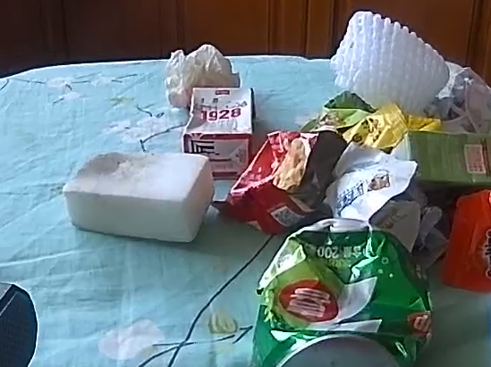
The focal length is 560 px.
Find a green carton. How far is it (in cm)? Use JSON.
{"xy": [478, 159], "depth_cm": 35.3}
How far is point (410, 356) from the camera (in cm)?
24.0
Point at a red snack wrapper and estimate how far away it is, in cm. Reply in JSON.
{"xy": [283, 183], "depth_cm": 37.1}
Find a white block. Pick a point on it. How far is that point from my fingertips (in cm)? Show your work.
Where the fingertips would meet: at (257, 258), depth ~ 13.1 cm
White block: at (140, 196), depth ~ 37.1 cm
Forward = object depth - fingertip depth = 37.1 - 13.1 = 24.0 cm
Right of the fingertips ~ -7.9 cm
Down from the fingertips ~ 2.2 cm
Total distance = sqrt(forward**2 + right**2 + down**2) = sqrt(24.0**2 + (-7.9)**2 + 2.2**2) = 25.4 cm
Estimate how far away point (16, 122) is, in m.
0.54
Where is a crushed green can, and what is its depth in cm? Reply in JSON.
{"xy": [342, 326], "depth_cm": 24.3}
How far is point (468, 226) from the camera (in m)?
0.33
